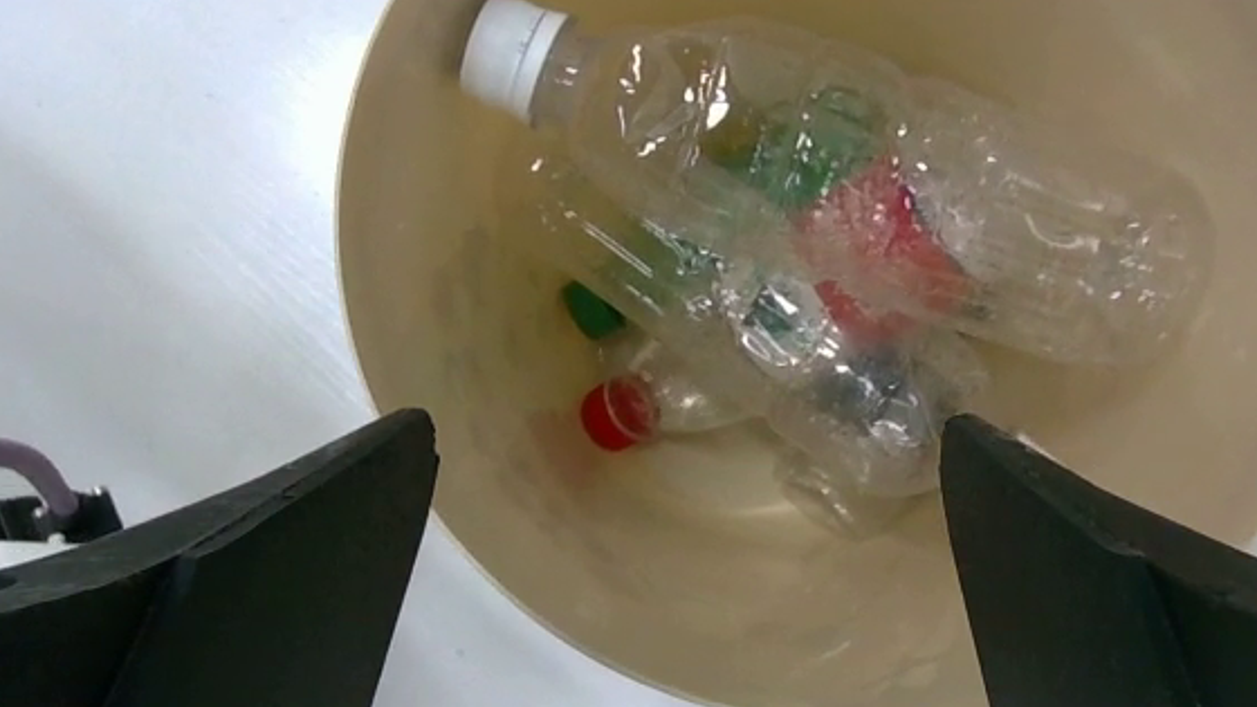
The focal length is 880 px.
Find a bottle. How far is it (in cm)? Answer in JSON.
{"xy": [959, 185], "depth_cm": 31.4}
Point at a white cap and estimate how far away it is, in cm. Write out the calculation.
Position in the image: (515, 32)
Opposite edges: (489, 104), (528, 3)
Span in the image = √((528 - 489)² + (104 - 3)²) = 108 px
Physical span ≈ 2.8 cm
Depth = focal length · physical span / span in the image = 880 · 2.8 / 108 = 22.8 cm
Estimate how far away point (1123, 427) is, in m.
0.26
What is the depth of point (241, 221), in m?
0.45
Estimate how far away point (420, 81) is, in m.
0.23
